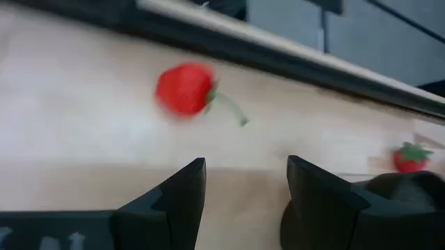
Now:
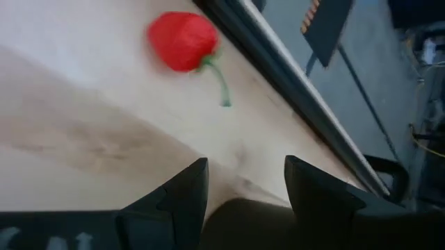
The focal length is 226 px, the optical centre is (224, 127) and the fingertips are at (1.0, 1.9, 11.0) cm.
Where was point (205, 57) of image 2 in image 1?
[208, 94]
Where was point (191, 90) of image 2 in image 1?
[211, 122]
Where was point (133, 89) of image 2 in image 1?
[164, 145]
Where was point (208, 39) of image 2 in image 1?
[203, 79]
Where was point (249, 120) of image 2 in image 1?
[275, 120]
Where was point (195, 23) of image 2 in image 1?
[188, 73]
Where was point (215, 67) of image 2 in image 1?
[220, 95]
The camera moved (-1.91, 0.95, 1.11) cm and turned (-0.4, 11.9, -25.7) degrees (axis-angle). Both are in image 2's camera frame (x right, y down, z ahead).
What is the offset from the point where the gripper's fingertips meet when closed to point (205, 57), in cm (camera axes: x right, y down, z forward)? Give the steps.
Same point in image 1: (208, 94)
Lens distortion: small
Corrected for the turn = (208, 94) rotated by (0.4, -11.9, 25.7) degrees = (178, 77)
Parallax in x = 178 - 205 = -27 px
Pixels from centre = 178 - 224 = -46 px
Depth = (focal length * move right - pixels from centre * move ahead) / parallax = (226 * (-1.91) - (-46) * 1.11) / (-27) = (-431.66 - (-51.06)) / (-27) = -380.6 / (-27) = 14.1 cm
Right of the camera = (x - centre x) * depth / focal length = (205 - 224) * 14.1 / 226 = -1.2 cm
Down from the camera = (y - centre y) * depth / focal length = (57 - 127) * 14.1 / 226 = -4.4 cm
From the fingertips = (right, down, depth) - fingertips = (-1.2, -4.4, 14.1) - (1.0, 1.9, 11.0) = (-2.2, -6.3, 3.1) cm
Would the fingertips close on that exact spot? no
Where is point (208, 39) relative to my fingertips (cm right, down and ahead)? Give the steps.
Same point in image 1: (203, 79)
Lens distortion: small
Corrected for the turn = (203, 79) rotated by (0.4, -11.9, 25.7) degrees = (180, 61)
Parallax in x = 180 - 208 = -28 px
Pixels from centre = 180 - 224 = -44 px
Depth = (focal length * move right - pixels from centre * move ahead) / parallax = (226 * (-1.91) - (-44) * 1.11) / (-28) = (-431.66 - (-48.84)) / (-28) = -382.82 / (-28) = 13.7 cm
Right of the camera = (x - centre x) * depth / focal length = (208 - 224) * 13.7 / 226 = -1.0 cm
Down from the camera = (y - centre y) * depth / focal length = (39 - 127) * 13.7 / 226 = -5.3 cm
From the fingertips = (right, down, depth) - fingertips = (-1.0, -5.3, 13.7) - (1.0, 1.9, 11.0) = (-2.0, -7.2, 2.7) cm
Would the fingertips close on that exact spot? no
